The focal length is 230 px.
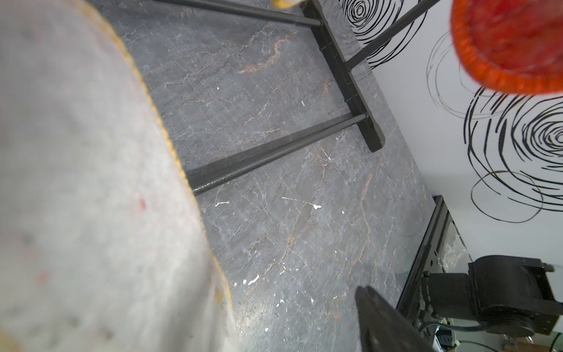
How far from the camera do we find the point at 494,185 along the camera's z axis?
0.554 m

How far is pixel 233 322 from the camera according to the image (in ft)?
0.632

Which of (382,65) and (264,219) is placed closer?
(264,219)

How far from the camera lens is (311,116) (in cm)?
35.8

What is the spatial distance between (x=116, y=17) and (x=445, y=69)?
2.098ft

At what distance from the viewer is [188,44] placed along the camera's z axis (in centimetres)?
24.4

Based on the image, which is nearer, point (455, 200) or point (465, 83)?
point (465, 83)

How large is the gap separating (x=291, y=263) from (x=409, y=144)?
1.768ft

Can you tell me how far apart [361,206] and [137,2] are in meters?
0.375

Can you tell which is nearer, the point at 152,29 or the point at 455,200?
the point at 152,29

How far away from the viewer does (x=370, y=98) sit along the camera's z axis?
1.721ft

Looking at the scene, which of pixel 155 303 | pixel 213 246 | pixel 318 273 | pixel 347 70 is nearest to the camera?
pixel 155 303

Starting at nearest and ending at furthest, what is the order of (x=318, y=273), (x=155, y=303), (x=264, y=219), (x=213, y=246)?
(x=155, y=303)
(x=213, y=246)
(x=264, y=219)
(x=318, y=273)

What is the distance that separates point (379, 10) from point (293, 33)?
34.7cm

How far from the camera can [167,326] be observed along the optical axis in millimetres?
73

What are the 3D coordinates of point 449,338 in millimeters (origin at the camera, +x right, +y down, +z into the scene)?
(289, 261, 414)

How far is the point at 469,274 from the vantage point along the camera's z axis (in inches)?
14.62

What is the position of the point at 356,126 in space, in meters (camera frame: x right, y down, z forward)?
(0.142, -0.089, 0.441)

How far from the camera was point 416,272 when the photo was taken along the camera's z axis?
1.373ft

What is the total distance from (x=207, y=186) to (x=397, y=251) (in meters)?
0.349

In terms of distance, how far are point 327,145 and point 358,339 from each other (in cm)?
24.1

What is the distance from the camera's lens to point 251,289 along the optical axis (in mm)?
213

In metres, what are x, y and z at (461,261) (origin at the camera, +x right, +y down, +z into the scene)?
(0.417, 0.185, 0.554)
